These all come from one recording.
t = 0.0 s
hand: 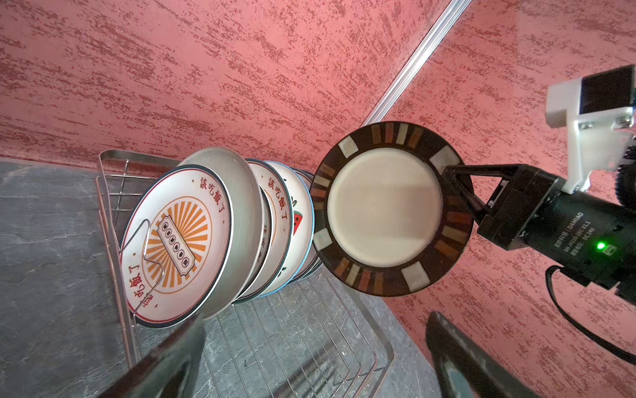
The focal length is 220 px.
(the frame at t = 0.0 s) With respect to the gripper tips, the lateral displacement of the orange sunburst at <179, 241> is 17 centimeters left.
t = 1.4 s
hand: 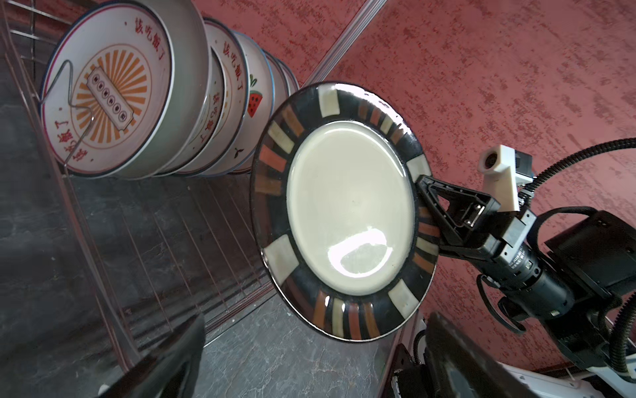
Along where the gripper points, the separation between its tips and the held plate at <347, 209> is 12 centimeters.
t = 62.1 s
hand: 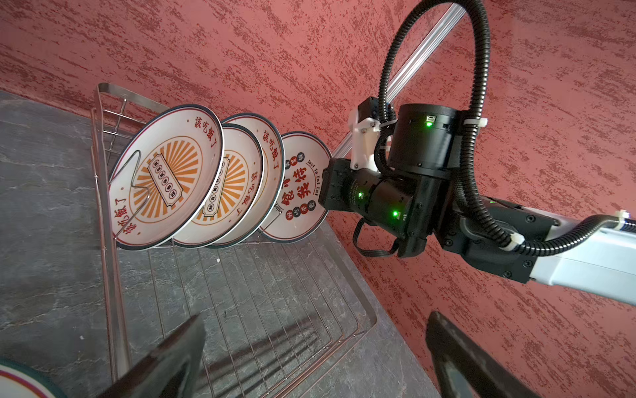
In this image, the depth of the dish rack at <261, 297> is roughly 37 centimeters.
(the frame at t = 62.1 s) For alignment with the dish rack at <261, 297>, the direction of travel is left.
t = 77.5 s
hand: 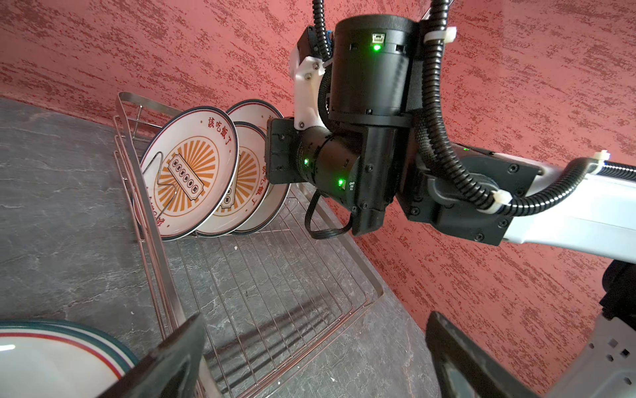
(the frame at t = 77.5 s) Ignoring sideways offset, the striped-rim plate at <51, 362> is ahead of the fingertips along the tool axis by 4 centimeters.
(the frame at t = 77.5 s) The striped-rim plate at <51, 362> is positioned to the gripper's left.
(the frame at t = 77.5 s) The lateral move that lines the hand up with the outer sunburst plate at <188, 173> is 17 centimeters left.
